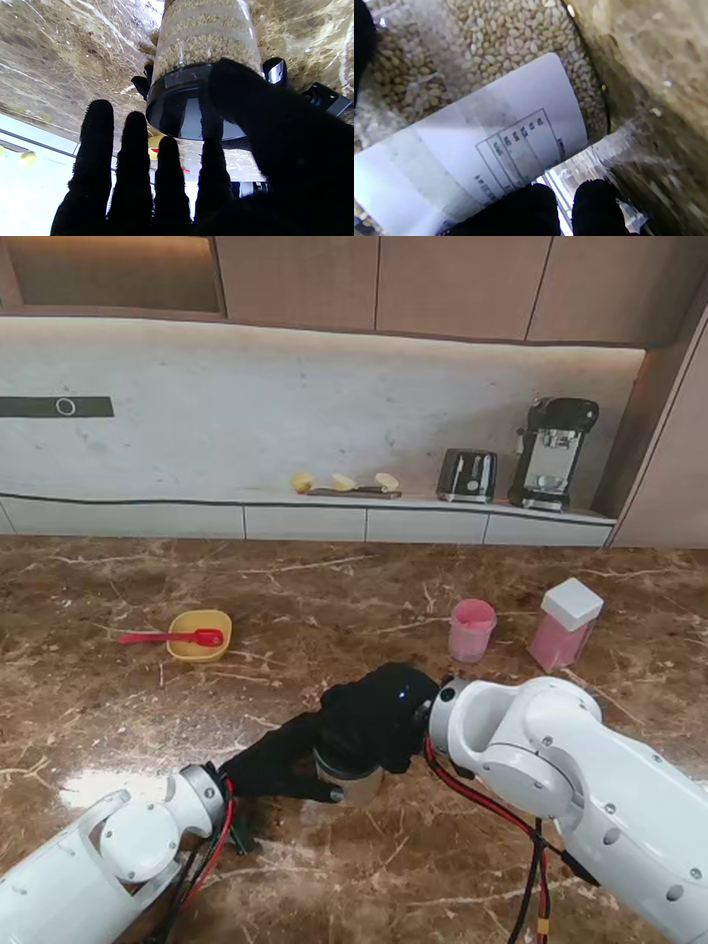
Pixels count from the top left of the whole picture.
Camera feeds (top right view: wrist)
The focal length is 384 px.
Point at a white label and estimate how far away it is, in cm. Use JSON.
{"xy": [471, 143], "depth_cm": 9.5}
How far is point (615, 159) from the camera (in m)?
0.132
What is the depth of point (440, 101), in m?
0.091
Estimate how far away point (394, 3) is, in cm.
9.4
